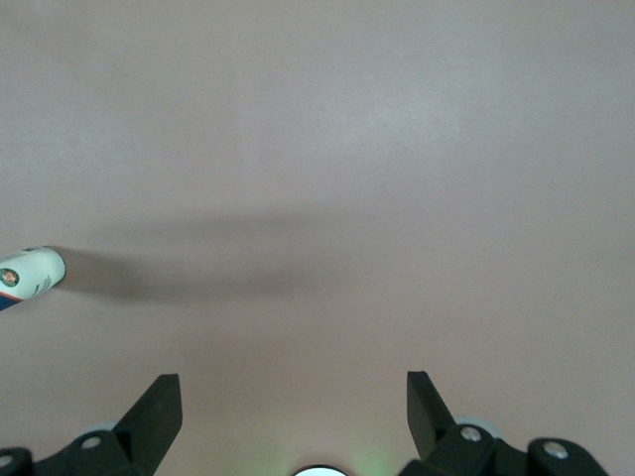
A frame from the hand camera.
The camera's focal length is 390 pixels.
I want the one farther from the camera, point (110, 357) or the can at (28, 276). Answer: Point (110, 357).
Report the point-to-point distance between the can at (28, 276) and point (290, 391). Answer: They're about 44.4 centimetres apart.
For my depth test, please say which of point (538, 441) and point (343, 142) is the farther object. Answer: Point (343, 142), it's more distant.
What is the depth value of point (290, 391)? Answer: Depth: 67.1 centimetres.
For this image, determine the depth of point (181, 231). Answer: The depth is 62.0 centimetres.
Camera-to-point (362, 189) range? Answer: Looks like 59.8 centimetres.
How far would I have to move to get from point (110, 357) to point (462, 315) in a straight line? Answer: I get 61.1 centimetres.
